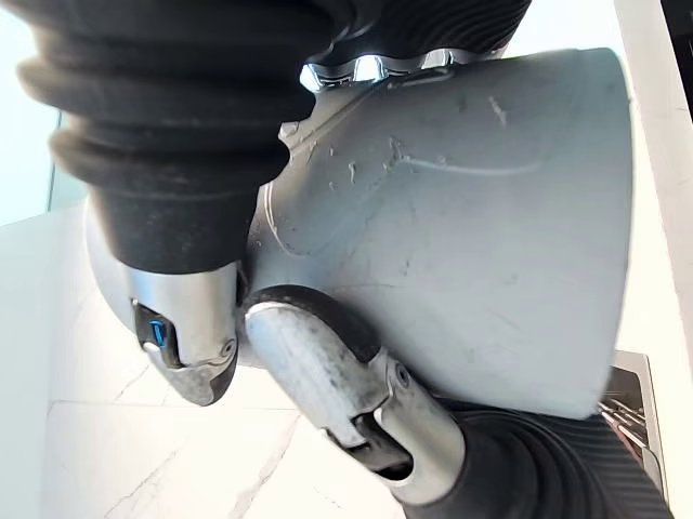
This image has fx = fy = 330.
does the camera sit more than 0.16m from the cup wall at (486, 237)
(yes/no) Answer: no
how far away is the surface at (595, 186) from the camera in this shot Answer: 0.060m
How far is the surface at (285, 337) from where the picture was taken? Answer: 0.067m
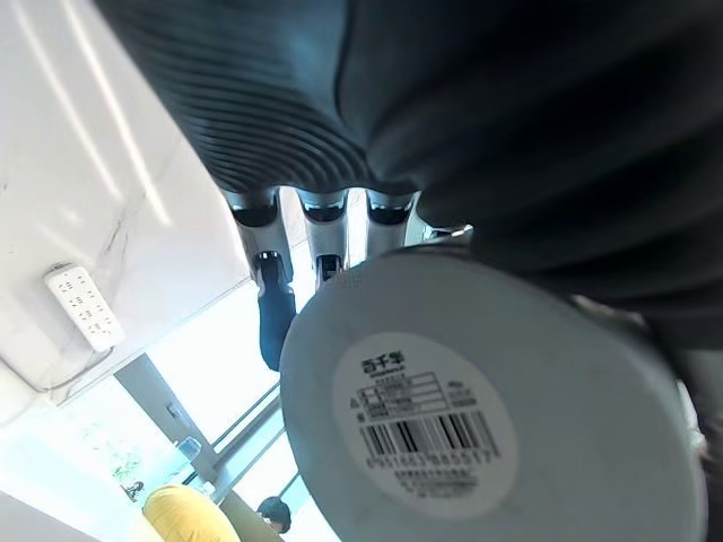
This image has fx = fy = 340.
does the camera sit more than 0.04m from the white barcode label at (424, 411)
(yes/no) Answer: yes
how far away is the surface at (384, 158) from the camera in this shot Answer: 0.067m
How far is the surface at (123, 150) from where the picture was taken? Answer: 0.694m
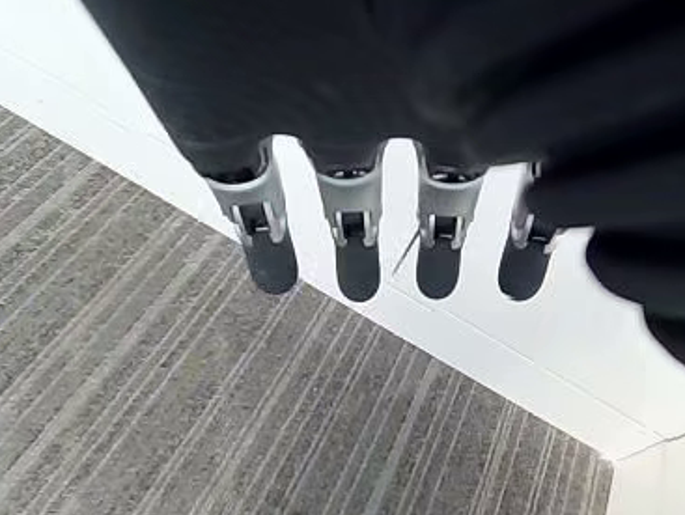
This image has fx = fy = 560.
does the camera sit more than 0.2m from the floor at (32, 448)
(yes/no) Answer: yes
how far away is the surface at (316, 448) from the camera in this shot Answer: 0.591m
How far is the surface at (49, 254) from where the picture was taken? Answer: 0.628m
